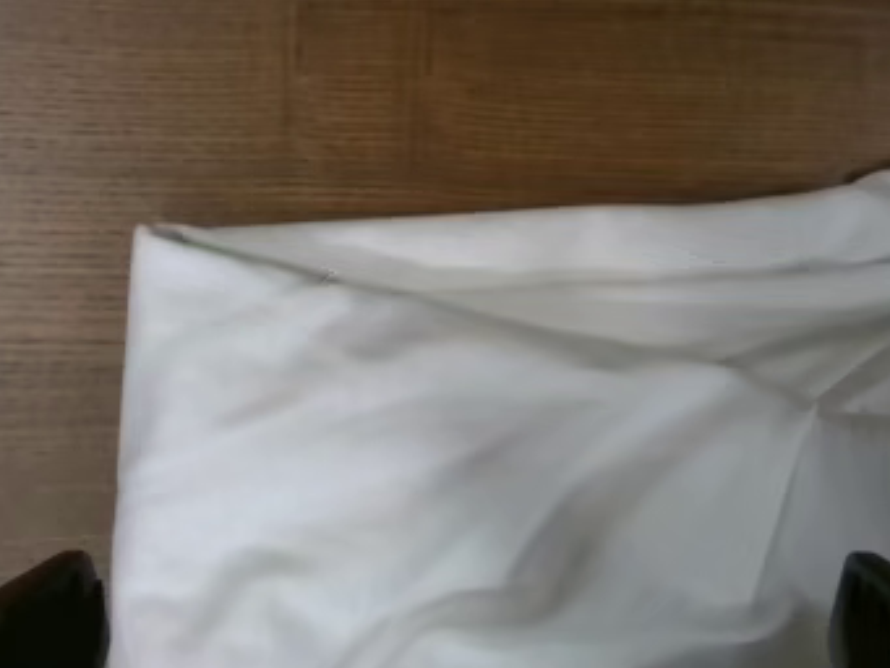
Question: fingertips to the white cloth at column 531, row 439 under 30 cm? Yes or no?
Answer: yes

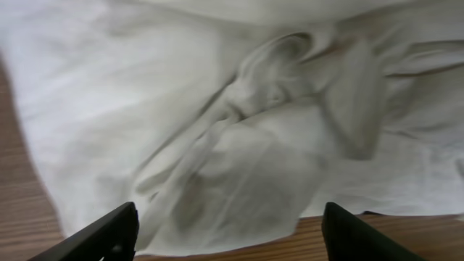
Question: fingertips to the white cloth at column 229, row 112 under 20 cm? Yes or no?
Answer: yes

